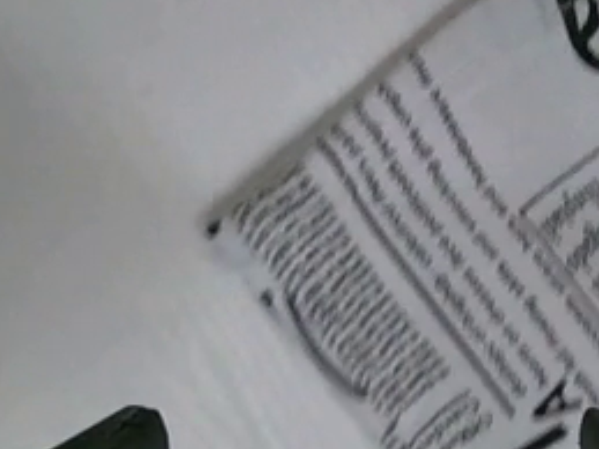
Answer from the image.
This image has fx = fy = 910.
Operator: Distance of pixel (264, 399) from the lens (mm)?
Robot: Approximately 247 mm.
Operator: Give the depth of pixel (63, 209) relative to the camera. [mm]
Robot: Maybe 227 mm.
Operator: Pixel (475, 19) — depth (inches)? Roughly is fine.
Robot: I'd estimate 10 in.
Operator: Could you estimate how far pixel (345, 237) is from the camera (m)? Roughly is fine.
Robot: Roughly 0.24 m from the viewpoint.
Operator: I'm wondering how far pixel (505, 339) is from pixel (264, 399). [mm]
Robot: Around 72 mm.
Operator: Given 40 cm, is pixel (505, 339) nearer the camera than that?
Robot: yes
